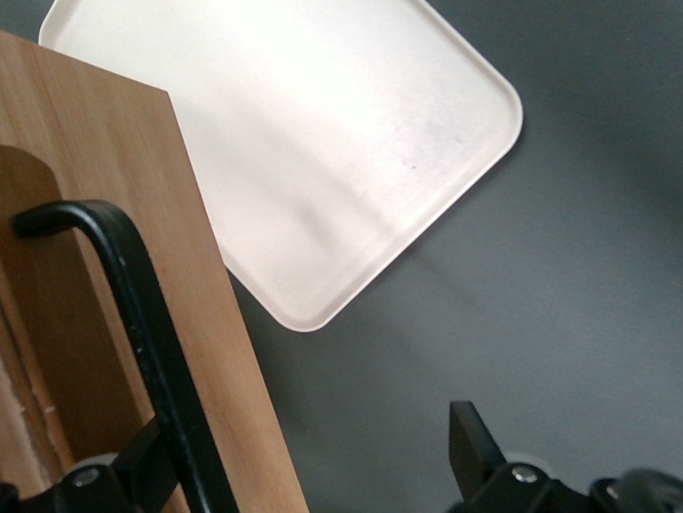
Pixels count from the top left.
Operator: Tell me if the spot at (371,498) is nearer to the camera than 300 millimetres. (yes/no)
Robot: No.
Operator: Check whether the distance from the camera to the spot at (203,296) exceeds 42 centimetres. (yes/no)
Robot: No.
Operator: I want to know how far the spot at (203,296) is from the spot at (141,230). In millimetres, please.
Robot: 42
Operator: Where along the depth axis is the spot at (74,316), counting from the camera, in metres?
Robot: 0.144
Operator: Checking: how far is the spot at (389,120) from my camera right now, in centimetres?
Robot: 35.2
